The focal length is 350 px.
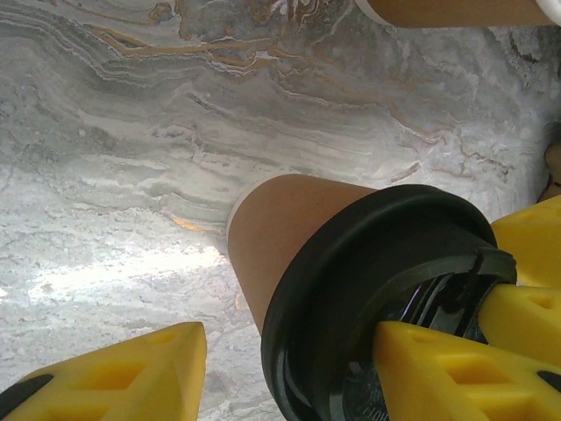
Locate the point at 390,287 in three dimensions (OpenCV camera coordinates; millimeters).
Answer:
(26, 19, 84)

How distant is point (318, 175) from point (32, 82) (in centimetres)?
13.2

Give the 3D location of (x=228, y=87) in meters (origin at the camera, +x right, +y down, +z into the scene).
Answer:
(-0.025, -0.056, 0.155)

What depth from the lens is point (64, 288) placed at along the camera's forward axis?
0.495 feet

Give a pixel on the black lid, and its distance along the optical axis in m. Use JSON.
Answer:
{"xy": [386, 254], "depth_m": 0.088}

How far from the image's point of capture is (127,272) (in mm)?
161

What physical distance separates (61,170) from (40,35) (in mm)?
49

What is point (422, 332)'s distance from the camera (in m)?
0.08

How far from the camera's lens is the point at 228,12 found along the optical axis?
0.477ft

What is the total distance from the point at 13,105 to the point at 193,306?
11.7 cm

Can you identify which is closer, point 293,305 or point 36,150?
point 293,305

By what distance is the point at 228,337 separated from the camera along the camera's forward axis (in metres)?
0.20

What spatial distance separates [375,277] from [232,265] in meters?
0.10

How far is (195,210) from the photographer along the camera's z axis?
16.6cm

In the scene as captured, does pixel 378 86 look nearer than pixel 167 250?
No

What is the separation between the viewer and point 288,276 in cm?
9.2

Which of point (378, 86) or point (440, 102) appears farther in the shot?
point (440, 102)

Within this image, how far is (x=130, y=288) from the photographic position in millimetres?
164
